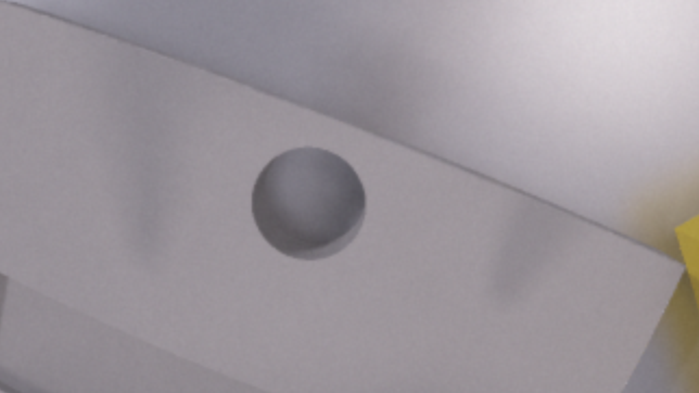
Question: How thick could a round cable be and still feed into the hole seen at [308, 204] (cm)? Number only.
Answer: 2.8

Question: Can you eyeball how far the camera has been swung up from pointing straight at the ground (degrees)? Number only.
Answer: 10

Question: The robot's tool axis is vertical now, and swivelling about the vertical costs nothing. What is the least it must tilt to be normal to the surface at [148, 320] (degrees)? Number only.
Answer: 0

